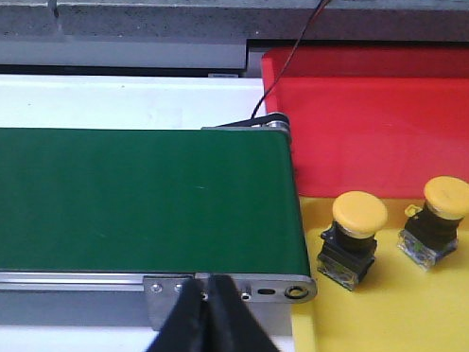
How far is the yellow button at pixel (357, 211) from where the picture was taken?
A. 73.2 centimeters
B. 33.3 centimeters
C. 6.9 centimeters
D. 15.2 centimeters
B
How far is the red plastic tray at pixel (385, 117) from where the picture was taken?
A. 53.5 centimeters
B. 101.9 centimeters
A
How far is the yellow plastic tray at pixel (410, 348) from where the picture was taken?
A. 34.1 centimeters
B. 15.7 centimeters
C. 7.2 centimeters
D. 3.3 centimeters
A
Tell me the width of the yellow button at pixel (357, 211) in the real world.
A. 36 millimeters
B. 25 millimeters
A
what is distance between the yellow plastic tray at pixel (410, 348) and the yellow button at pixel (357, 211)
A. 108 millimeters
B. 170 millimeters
A
